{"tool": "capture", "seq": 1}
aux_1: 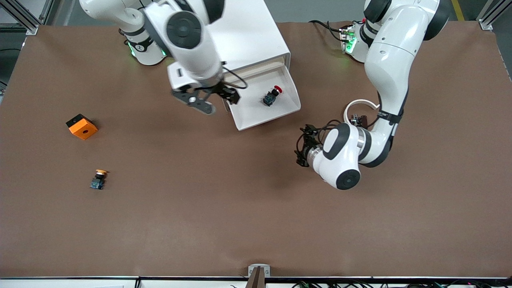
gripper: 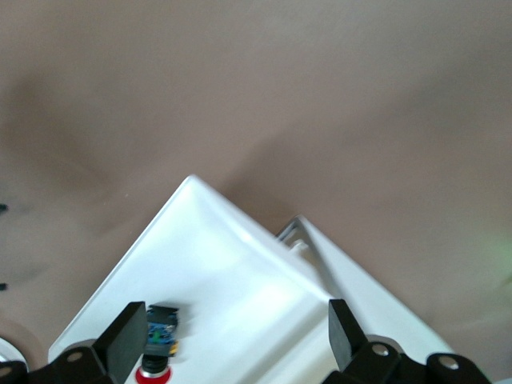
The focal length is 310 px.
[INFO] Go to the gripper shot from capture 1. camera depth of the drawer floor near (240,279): 34.8cm.
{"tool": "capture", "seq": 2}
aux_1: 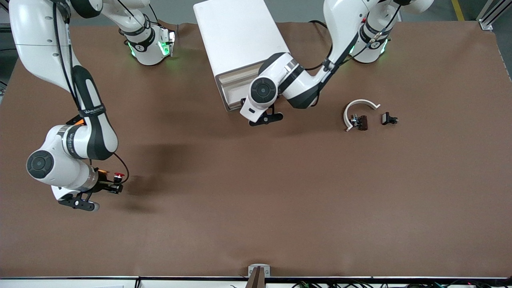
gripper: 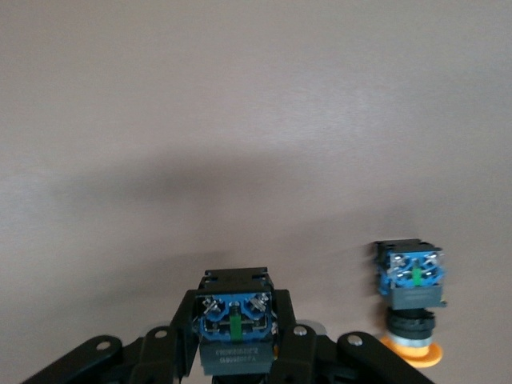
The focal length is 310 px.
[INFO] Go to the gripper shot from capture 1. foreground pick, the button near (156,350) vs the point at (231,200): The button near (156,350).
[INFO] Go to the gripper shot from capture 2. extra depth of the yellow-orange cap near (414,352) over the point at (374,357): 10.4cm.
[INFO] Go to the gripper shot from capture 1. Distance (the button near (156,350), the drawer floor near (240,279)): 11.4cm.
